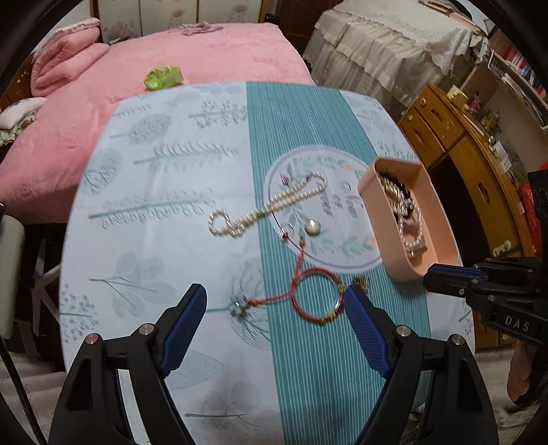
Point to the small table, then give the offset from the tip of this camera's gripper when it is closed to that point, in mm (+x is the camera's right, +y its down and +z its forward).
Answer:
(164, 240), offset (-126, -26, 92)

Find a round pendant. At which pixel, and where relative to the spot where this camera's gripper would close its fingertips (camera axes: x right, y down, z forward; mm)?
(312, 227), offset (49, -40, 122)

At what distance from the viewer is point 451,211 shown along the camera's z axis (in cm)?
87.8

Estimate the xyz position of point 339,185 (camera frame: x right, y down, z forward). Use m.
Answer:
(0.097, -0.068, 0.291)

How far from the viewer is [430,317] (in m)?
0.23

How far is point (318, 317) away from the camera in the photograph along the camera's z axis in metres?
0.21

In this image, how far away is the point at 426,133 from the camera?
0.73m

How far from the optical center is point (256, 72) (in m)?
0.63

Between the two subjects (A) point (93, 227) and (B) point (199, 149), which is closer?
(A) point (93, 227)

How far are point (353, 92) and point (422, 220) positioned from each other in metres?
1.23

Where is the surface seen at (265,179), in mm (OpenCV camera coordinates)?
(-9, -71, 276)

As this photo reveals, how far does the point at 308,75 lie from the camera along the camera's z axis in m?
0.71

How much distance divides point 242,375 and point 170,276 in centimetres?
13.0

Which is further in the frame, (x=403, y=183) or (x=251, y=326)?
(x=403, y=183)

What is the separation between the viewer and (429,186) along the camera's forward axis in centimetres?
27.5

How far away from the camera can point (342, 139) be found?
340 mm

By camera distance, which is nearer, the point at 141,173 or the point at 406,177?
the point at 141,173

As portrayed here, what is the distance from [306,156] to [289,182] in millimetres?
61

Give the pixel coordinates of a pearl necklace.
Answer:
(266, 208)

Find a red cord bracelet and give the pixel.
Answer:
(317,295)

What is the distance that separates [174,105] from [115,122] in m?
0.13

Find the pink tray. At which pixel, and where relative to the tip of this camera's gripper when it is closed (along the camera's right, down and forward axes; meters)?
[427,205], offset (0.263, -0.080, 0.154)

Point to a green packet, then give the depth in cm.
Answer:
(162, 77), 49.2 cm
